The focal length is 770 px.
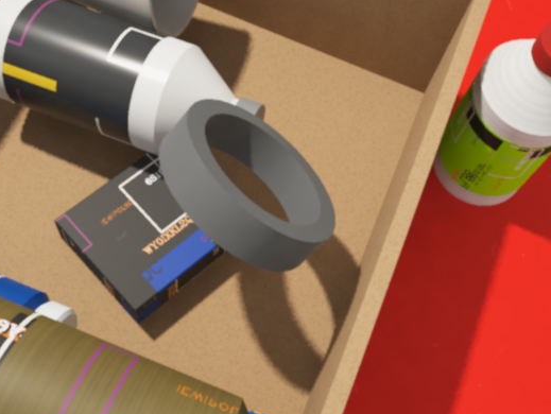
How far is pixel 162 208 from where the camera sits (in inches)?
18.34

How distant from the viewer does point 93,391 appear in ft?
1.029

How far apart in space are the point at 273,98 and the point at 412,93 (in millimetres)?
101

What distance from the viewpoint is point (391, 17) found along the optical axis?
0.501 metres

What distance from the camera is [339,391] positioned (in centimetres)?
34.1

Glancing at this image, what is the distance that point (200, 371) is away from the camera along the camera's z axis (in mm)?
455

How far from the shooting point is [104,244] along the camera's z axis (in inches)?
17.82

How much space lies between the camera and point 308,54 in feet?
1.828

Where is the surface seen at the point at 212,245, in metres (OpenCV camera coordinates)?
(-0.037, 0.023, 0.459)

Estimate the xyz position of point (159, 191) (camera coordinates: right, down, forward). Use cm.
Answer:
(-7.0, -0.9, 47.0)

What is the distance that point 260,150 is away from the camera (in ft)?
1.423

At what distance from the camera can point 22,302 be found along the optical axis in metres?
0.401

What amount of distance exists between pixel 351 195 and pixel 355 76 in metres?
0.094

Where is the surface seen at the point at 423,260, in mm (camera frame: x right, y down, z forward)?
(97, 35, 503)
